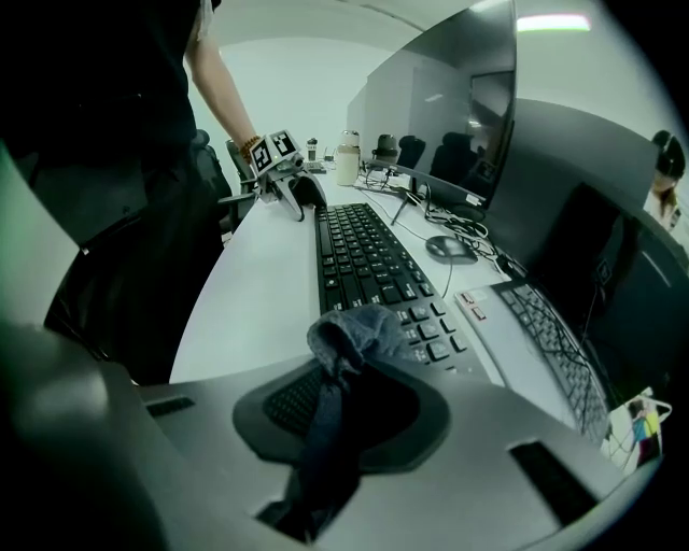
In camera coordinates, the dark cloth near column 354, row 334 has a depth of 4.1 inches.
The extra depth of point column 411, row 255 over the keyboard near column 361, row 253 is 1.8 inches.
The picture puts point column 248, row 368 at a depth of 4.6 inches.
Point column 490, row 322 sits 6.1 inches from the camera.
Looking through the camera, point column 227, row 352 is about 4.9 inches away.
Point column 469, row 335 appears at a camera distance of 5.9 inches.
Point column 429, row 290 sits 6.5 inches from the camera.
